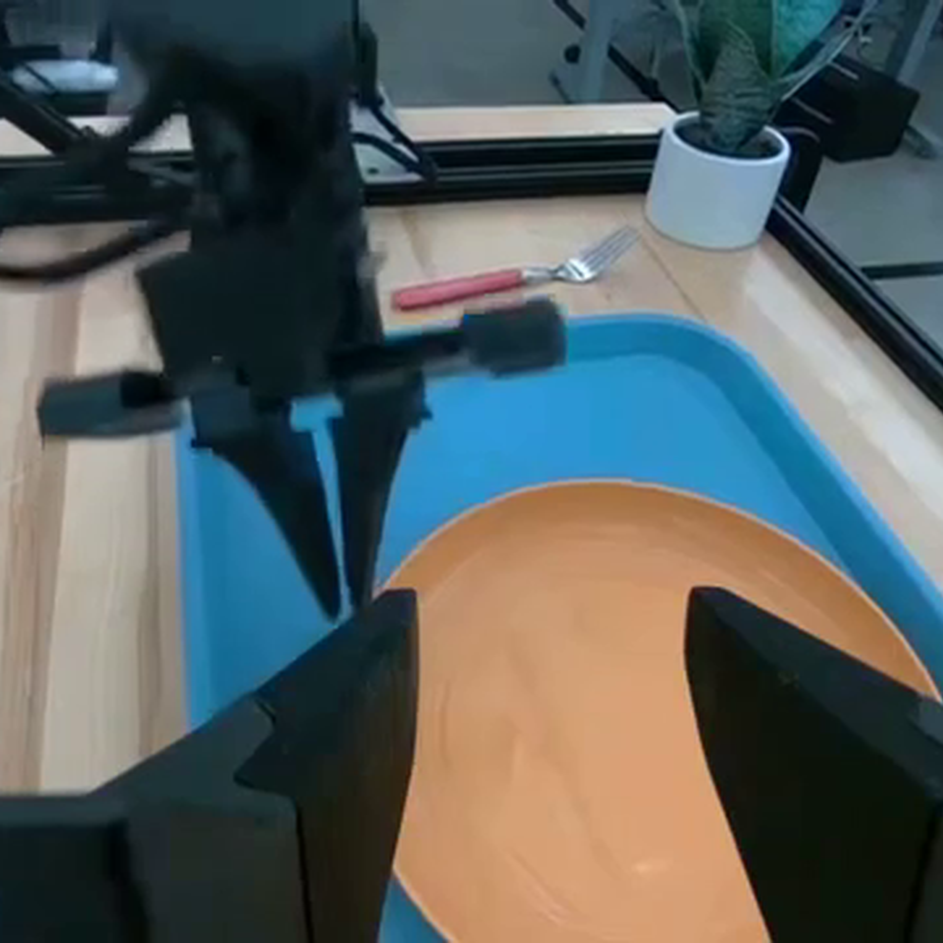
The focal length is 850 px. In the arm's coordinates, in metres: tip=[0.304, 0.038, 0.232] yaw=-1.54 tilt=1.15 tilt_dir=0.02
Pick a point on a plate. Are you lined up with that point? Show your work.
Plate: at (564, 839)
Spot straight below the gripper: below the picture
Gap right in the picture ≈ 0.033 m
Gap up in the picture ≈ 0.067 m
Picture right, in the arm's axes = (cos(yaw), sin(yaw)) = (cos(-1.54), sin(-1.54)) = (0.031, -1.000)
Picture up, in the arm's axes = (-sin(yaw), cos(yaw)) = (1.000, 0.031)
Move = gap right × picture right + gap up × picture up = 0.033 × (0.031, -1.000) + 0.067 × (1.000, 0.031) = (0.068, -0.031) m
Goal = tip + move = (0.304, 0.038) + (0.068, -0.031) = (0.372, 0.007) m
Length of the move = √(0.068² + (-0.031)²) = 0.075 m
Lined up (within 0.02 m)? 0.075 ≥ 0.02, so no
